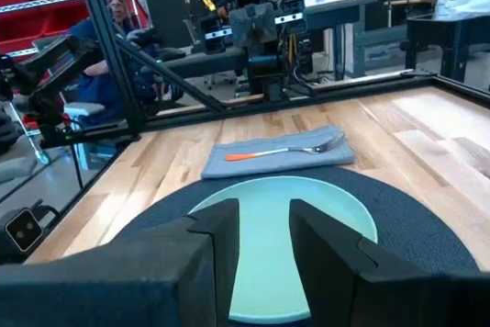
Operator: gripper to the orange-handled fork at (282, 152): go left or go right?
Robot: right
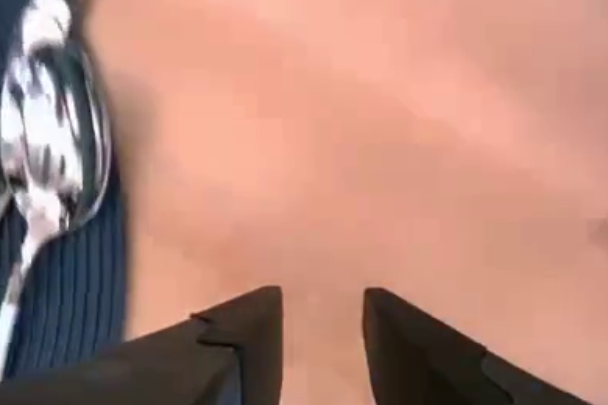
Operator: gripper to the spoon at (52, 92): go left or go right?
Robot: left
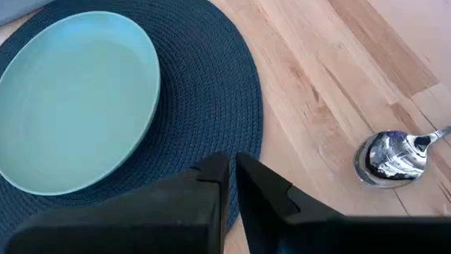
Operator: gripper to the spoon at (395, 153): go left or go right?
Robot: right
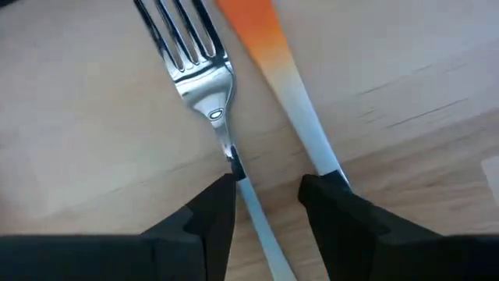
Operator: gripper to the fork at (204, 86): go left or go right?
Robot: left
